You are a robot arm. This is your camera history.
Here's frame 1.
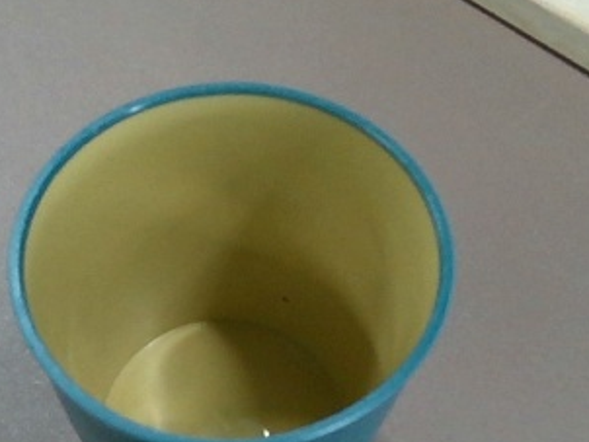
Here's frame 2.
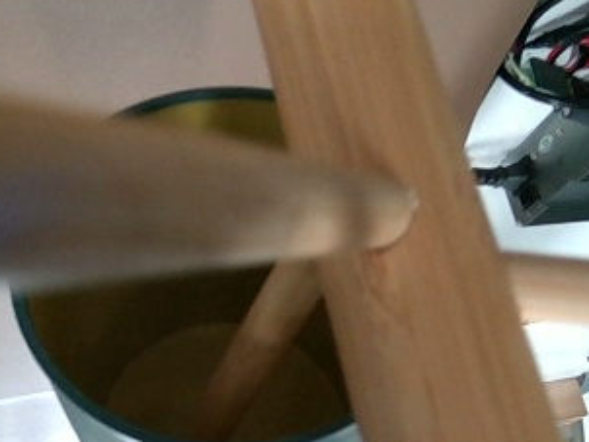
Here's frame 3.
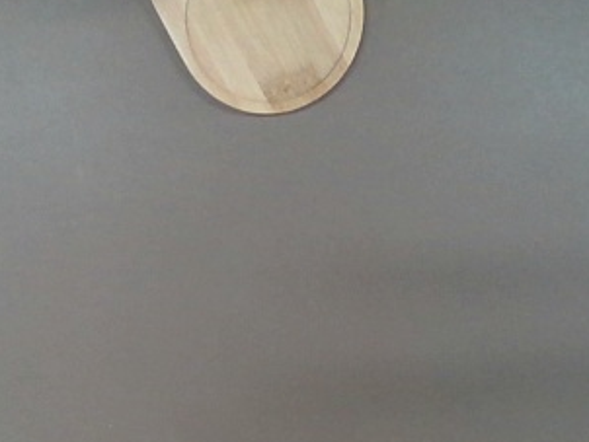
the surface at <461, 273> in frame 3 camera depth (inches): 24.1
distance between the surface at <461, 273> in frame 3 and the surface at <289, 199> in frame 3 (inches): 5.8
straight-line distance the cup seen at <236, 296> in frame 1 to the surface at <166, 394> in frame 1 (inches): 1.4
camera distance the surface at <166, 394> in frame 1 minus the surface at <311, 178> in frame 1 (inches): 1.7
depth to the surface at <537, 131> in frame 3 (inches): 24.0
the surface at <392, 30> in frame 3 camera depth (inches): 23.4
